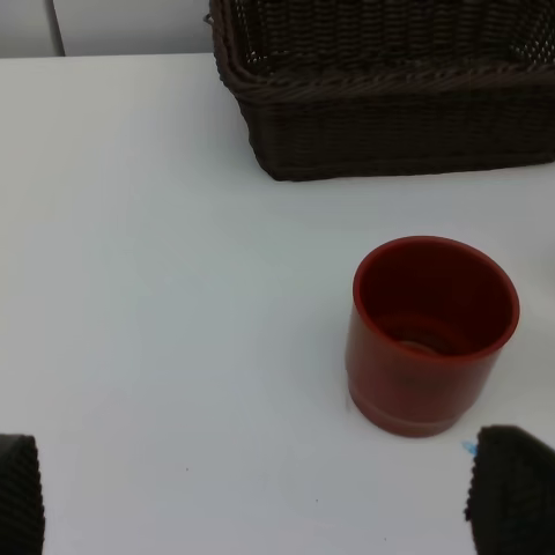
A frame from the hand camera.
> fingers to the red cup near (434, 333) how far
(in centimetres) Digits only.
34.0
